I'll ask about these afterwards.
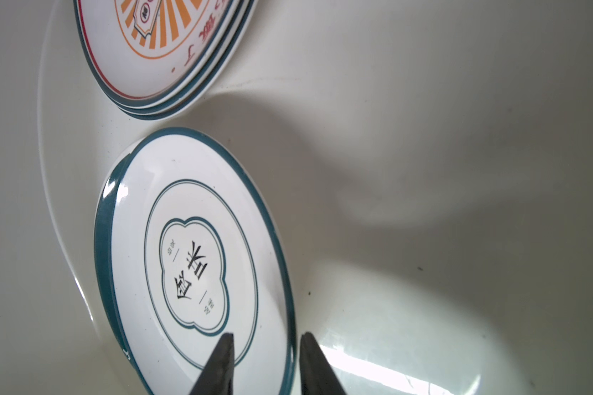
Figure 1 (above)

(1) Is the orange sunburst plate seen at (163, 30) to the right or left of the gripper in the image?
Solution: Left.
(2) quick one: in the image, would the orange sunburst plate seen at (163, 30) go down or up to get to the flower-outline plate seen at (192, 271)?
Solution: Down.
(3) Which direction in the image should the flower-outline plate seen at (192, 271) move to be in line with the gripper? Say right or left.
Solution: Right.
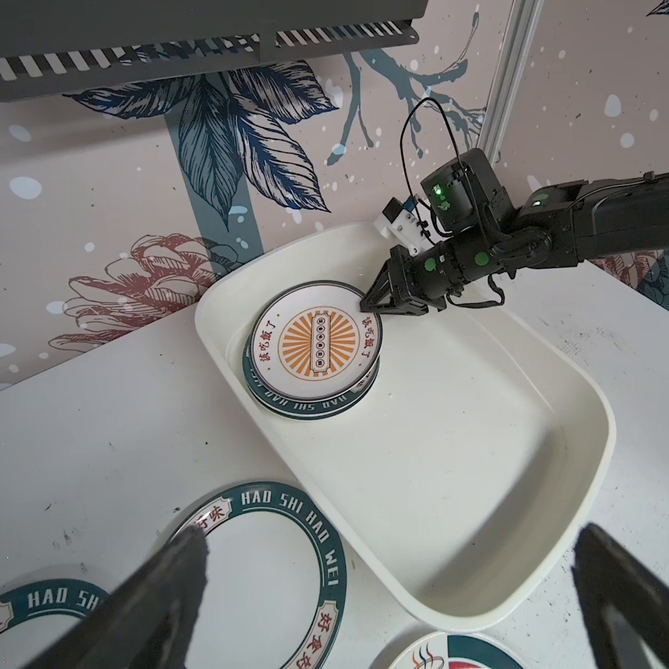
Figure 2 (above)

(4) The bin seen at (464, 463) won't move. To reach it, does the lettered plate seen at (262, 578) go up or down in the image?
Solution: Up.
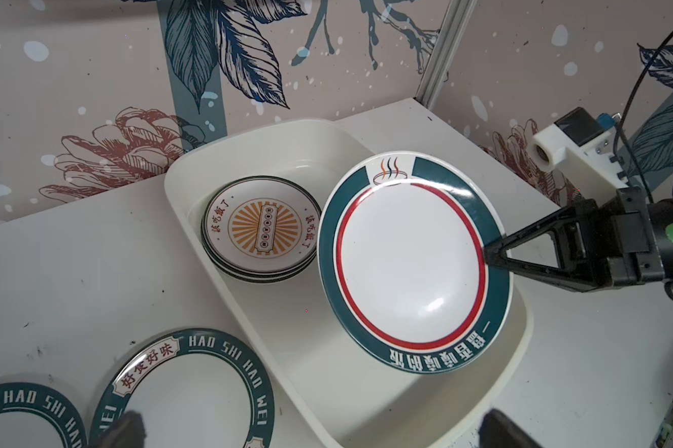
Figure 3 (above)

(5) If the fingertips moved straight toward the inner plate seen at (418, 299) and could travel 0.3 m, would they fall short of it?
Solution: No.
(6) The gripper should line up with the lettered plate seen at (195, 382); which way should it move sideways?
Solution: Left.
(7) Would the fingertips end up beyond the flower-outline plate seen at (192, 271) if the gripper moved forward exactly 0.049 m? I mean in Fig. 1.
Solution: No.
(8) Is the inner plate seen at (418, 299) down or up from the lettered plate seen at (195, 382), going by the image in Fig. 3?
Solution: Up.
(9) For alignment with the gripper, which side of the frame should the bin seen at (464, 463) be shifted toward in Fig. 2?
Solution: Left.
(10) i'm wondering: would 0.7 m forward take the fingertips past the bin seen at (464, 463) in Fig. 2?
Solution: Yes.
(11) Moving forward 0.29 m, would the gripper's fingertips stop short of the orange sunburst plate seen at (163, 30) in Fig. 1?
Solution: No.
